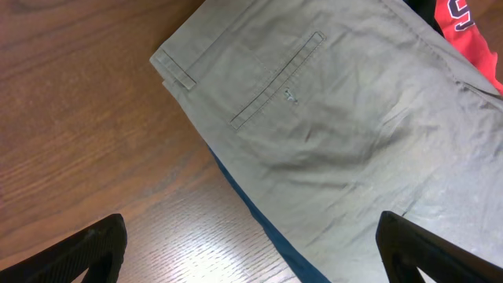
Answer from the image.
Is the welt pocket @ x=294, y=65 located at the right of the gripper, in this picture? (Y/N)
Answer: Y
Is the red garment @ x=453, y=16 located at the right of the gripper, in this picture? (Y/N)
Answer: Y
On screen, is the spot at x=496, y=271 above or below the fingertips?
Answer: The spot at x=496, y=271 appears below the fingertips in the camera image.
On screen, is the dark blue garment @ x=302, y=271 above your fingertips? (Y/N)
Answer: N.
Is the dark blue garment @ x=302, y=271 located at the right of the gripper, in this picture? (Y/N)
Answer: Y
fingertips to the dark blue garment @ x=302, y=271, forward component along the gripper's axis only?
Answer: About 14.4 cm, forward only.
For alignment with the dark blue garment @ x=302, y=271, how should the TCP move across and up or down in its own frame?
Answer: It's 6.5 cm right and 20.3 cm down.
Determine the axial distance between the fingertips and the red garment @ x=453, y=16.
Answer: I'd say 28.5 cm.
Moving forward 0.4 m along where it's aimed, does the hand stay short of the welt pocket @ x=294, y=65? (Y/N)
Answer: N
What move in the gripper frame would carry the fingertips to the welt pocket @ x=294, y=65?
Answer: Shift 4.7 cm right, 3.1 cm up and 21.0 cm forward.
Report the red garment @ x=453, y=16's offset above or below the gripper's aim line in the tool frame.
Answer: It's 8.2 cm up.
